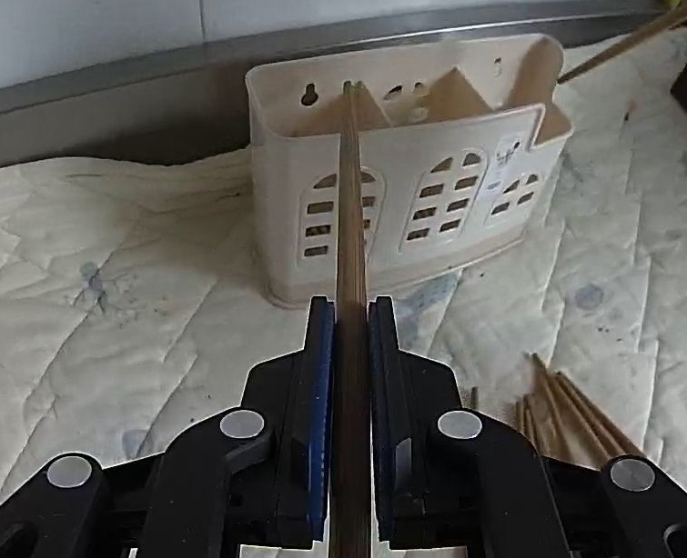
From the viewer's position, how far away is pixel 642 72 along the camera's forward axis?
47.6 cm

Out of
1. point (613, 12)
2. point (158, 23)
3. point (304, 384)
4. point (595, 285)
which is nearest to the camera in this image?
point (304, 384)

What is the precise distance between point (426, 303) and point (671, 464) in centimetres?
19.8

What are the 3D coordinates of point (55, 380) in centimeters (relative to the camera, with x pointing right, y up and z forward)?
(-17.3, -6.8, 30.7)

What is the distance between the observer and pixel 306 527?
7.4 centimetres

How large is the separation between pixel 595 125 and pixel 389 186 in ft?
1.009

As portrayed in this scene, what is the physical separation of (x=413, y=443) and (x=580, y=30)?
1.463ft

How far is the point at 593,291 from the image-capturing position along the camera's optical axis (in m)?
0.377

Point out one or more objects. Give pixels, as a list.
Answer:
- thin brown wooden chopstick [351, 222]

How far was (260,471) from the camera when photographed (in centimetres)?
8.0

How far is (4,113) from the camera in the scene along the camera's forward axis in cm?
28.4

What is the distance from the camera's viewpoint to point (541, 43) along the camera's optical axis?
31.5 centimetres

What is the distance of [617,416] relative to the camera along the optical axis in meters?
0.323

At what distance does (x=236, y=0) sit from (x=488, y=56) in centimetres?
16.2

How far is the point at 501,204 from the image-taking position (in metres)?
0.344

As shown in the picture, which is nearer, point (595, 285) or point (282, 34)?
point (282, 34)

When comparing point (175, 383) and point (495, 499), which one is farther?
point (175, 383)

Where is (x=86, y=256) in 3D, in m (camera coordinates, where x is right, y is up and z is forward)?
(-0.174, 0.010, 0.355)
